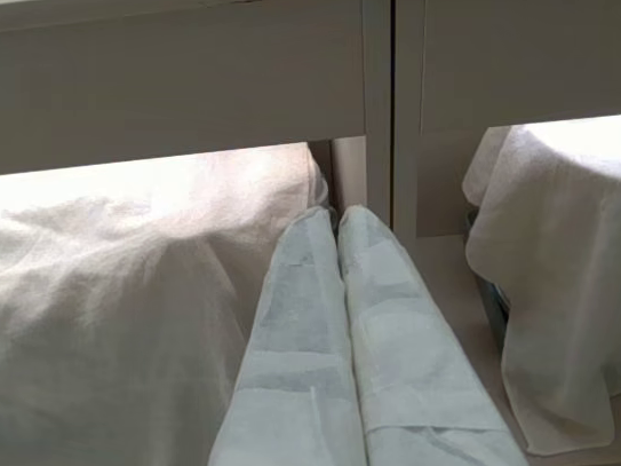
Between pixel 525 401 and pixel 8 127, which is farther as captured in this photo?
pixel 525 401

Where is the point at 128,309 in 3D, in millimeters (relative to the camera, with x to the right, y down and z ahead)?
(-163, 69, 660)

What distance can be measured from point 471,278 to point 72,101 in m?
0.58

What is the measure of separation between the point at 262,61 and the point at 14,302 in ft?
1.28

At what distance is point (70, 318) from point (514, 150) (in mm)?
432

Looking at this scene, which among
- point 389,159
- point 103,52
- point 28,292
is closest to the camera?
point 103,52

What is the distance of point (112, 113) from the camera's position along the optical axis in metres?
0.42

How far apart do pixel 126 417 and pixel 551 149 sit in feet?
1.49

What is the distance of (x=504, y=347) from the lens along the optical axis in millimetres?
764

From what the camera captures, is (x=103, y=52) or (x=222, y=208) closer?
(x=103, y=52)

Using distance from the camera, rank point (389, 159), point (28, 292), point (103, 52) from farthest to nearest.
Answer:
point (28, 292), point (389, 159), point (103, 52)

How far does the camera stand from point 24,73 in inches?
15.58

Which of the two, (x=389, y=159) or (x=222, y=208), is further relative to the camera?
(x=222, y=208)

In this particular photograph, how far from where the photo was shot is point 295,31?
39.5cm

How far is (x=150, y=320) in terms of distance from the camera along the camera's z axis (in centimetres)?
66.1

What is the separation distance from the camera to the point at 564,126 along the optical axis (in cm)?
67.8

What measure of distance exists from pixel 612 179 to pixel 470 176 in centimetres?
15.2

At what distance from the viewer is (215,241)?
654 mm

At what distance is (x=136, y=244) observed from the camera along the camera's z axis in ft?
2.17

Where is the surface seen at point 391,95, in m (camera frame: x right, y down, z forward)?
(0.046, -0.078, 0.435)

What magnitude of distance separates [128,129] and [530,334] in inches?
18.92

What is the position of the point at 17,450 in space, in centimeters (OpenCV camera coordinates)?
(-28.6, 21.1, 70.2)

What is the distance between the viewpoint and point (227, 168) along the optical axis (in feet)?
2.38
